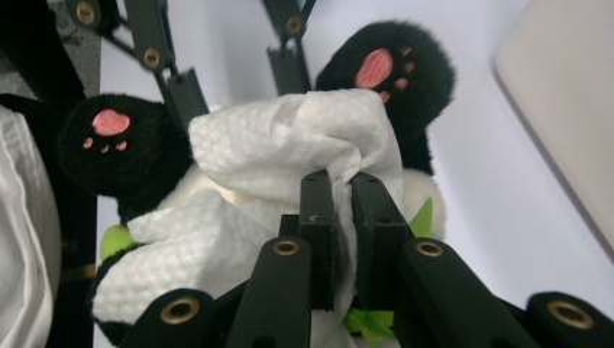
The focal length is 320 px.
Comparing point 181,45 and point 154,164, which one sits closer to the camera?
point 154,164

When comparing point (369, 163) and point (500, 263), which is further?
point (500, 263)

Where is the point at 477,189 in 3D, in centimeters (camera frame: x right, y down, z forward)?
(12.8, 1.1, 23.6)

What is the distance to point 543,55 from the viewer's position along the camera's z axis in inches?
8.93

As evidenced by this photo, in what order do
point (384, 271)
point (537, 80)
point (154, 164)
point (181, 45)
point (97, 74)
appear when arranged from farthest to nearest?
point (97, 74), point (181, 45), point (537, 80), point (154, 164), point (384, 271)

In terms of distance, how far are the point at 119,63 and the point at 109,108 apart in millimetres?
181

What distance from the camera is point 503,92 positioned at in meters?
0.28

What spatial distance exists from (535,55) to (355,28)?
15.0cm

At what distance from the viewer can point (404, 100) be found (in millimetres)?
96

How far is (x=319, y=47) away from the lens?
0.29 metres

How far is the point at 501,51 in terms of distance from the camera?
26.4 centimetres

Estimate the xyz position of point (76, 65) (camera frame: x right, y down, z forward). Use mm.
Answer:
(-827, -388, 1118)

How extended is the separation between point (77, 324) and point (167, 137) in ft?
0.83

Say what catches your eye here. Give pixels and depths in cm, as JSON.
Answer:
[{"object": "white wet wipe", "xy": [288, 144], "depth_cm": 8.6}]

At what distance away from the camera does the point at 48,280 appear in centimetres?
25.3

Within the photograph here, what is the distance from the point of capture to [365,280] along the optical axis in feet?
0.25

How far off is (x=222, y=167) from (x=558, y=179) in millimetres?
267

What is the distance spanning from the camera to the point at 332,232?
0.238 feet
